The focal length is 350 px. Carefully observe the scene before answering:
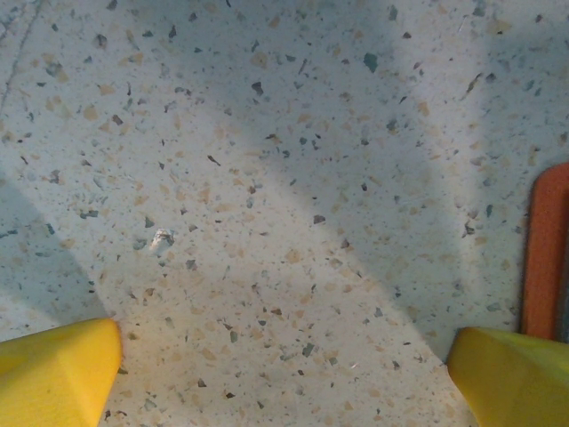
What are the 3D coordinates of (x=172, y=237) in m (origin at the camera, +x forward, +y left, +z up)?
(0.091, 0.030, -0.007)

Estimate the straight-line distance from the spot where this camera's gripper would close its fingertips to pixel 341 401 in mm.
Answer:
22

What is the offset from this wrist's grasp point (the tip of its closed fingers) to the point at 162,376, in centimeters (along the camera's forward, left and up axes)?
(0.3, 3.5, -1.1)

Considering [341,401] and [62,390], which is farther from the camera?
[341,401]

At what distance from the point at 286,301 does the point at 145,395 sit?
49mm

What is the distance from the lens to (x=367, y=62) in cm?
8.3

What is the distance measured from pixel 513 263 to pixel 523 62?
48 mm

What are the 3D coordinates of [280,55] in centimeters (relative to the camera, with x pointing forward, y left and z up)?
(8.4, 0.1, 3.8)

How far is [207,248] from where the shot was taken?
0.297 feet

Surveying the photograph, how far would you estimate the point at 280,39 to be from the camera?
0.08 m

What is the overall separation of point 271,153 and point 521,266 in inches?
2.71

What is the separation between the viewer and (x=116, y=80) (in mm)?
87

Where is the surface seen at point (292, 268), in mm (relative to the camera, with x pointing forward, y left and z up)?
(90, -2, -14)

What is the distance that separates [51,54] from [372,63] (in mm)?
81

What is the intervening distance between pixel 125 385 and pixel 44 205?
0.06m

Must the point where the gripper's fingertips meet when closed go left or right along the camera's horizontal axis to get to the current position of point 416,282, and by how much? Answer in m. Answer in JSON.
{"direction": "right", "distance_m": 0.032}

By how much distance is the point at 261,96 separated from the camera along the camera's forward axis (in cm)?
8.5

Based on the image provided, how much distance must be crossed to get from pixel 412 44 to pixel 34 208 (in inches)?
4.17

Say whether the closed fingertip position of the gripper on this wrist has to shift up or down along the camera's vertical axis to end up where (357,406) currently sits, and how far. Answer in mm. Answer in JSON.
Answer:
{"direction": "down", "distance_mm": 18}

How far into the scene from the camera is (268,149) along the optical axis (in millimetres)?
87

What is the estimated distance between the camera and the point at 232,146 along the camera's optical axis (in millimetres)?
87

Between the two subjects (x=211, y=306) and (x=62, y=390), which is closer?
(x=62, y=390)

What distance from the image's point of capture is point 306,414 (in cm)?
9.4

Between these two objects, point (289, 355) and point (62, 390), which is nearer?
point (62, 390)

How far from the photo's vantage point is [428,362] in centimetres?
9.0
